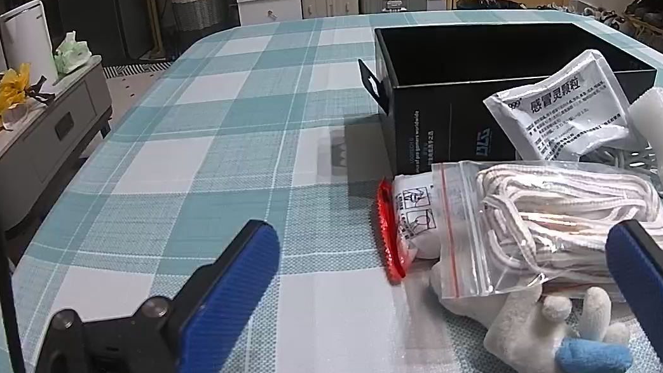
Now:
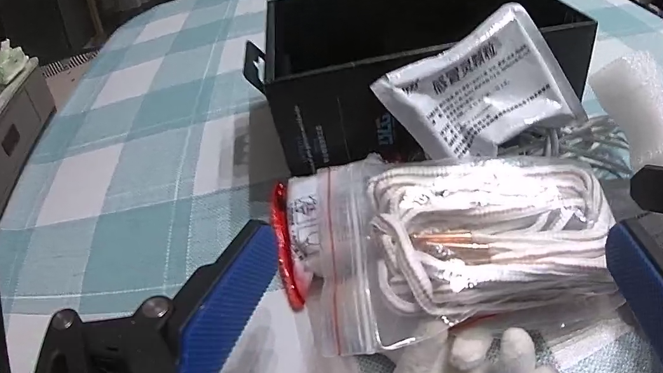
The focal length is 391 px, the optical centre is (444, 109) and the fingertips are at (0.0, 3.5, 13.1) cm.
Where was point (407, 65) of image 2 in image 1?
[512, 88]
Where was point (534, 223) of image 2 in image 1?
[609, 214]
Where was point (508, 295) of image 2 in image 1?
[588, 265]
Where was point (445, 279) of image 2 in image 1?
[546, 243]
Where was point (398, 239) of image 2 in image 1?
[508, 212]
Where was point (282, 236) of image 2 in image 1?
[385, 221]
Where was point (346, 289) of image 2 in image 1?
[461, 250]
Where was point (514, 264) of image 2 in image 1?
[596, 237]
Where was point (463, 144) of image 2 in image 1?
[551, 155]
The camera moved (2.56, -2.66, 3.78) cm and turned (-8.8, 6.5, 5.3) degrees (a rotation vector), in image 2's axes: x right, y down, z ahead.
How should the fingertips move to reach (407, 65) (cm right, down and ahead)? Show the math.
In image 1: (512, 88)
Lens distortion: small
Without the rotation = (512, 88) rotated by (8.8, -6.5, -5.3) degrees = (463, 23)
Parallax in x = 463 - 407 = 56 px
Pixels from centre = 463 - 444 = 19 px
Depth = (focal length * move right - pixels from centre * move ahead) / parallax = (391 * 2.56 - 19 * 3.78) / 56 = (1000.96 - 71.82) / 56 = 929.14 / 56 = 16.6 cm
Right of the camera = (x - centre x) * depth / focal length = (407 - 444) * 16.6 / 391 = -1.6 cm
Down from the camera = (y - centre y) * depth / focal length = (65 - 109) * 16.6 / 391 = -1.9 cm
From the fingertips = (right, down, depth) - fingertips = (-1.6, -1.9, 16.6) - (0.0, 3.5, 13.1) = (-1.6, -5.4, 3.5) cm
Would the fingertips close on that exact spot? no
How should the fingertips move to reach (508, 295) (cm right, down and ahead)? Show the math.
In image 1: (588, 265)
Lens distortion: large, but it mostly cancels out here
Without the rotation = (588, 265) rotated by (8.8, -6.5, -5.3) degrees = (544, 184)
Parallax in y = 184 - 295 = -111 px
Pixels from centre = 184 - 109 = 75 px
Depth = (focal length * move down - pixels from centre * move ahead) / parallax = (391 * (-2.66) - 75 * 3.78) / (-111) = (-1040.06 - 283.5) / (-111) = -1323.56 / (-111) = 11.9 cm
Right of the camera ≈ 2.2 cm
Down from the camera ≈ 6.2 cm
From the fingertips = (right, down, depth) - fingertips = (2.2, 6.2, 11.9) - (0.0, 3.5, 13.1) = (2.2, 2.7, -1.2) cm
Would the fingertips close on that exact spot? no
